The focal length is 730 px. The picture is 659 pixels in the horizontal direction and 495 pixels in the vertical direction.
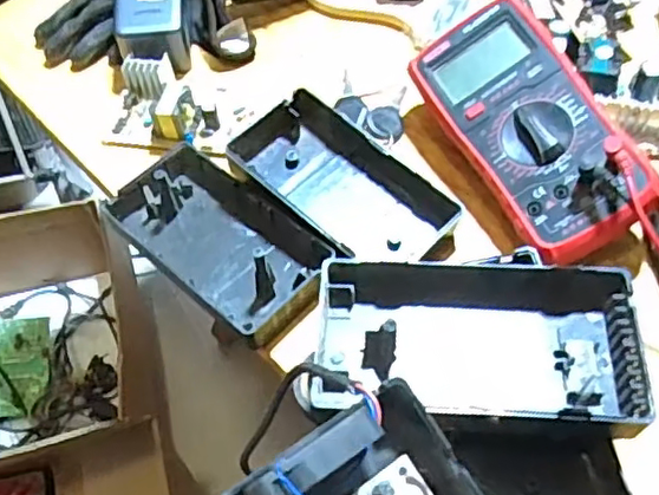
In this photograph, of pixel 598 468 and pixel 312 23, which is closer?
pixel 598 468

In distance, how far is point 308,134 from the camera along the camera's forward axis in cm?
52.2

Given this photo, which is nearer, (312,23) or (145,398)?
(312,23)

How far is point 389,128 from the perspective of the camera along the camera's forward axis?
0.54 metres

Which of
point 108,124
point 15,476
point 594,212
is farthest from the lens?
point 15,476

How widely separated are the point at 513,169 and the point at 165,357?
0.73 meters

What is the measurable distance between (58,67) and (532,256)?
1.371 feet

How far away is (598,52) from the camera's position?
20.26 inches

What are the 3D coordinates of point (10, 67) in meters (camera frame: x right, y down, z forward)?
(-0.270, -0.152, 0.613)

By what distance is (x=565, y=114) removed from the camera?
45.8cm

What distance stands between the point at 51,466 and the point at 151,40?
426 mm

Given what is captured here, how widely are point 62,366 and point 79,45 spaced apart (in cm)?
56.8

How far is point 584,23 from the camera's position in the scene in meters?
0.55

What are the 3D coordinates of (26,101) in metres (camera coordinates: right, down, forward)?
(-0.247, -0.120, 0.593)

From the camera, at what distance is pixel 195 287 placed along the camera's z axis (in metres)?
0.46

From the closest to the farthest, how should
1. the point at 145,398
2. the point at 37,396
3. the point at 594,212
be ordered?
the point at 594,212 → the point at 145,398 → the point at 37,396

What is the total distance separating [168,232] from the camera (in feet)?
1.66

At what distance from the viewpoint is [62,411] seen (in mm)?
959

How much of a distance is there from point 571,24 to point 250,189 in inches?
10.74

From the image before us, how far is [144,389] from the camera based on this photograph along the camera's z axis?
88.9 cm

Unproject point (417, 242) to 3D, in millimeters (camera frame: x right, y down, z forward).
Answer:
(58, -3, 482)

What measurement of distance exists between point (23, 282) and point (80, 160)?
1.986 ft

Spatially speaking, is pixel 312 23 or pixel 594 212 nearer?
pixel 594 212
